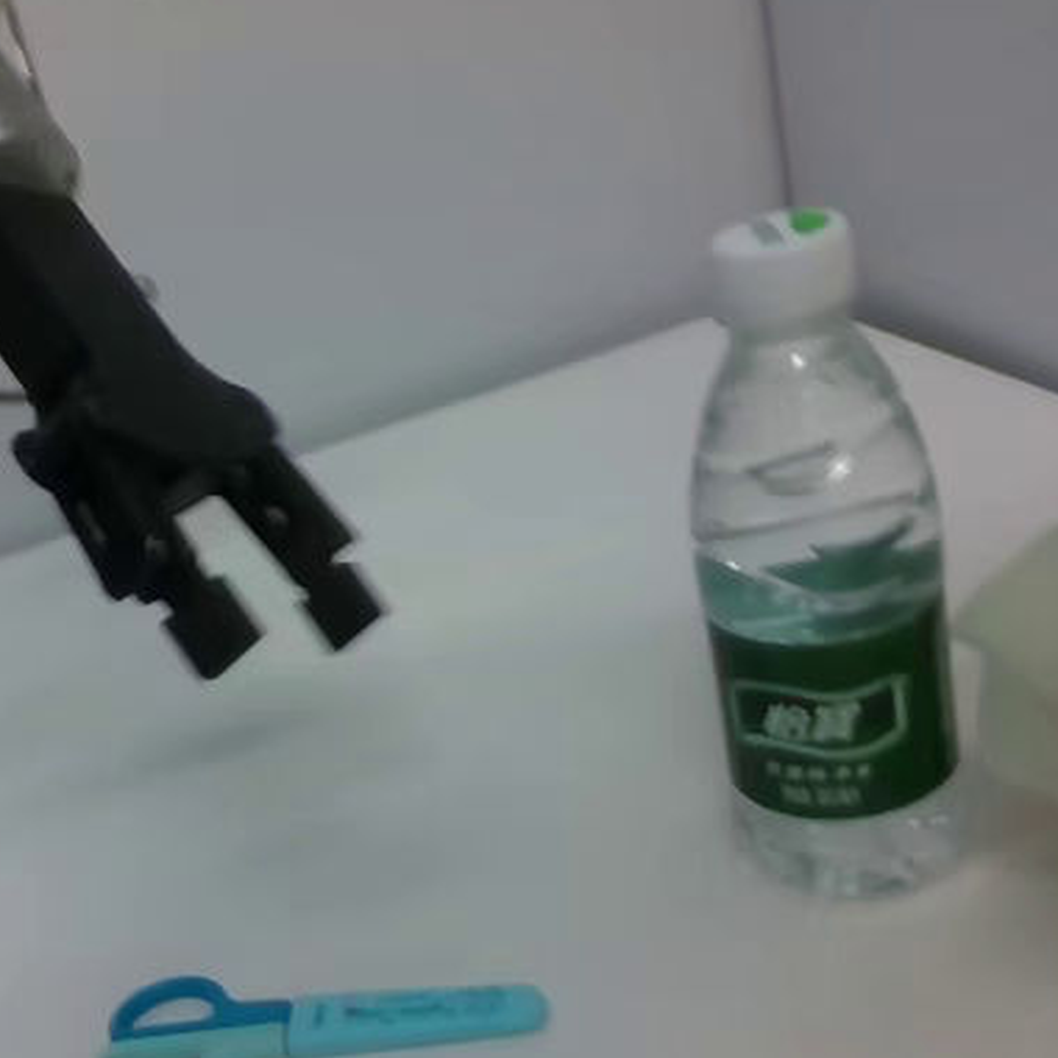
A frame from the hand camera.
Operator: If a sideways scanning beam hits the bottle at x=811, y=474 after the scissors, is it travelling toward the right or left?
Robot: Right.
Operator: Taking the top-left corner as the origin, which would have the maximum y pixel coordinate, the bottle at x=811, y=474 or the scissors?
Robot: The scissors.
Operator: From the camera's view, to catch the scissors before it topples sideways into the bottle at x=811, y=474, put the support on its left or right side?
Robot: Right.
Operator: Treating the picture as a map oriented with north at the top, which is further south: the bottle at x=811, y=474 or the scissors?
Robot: The scissors.
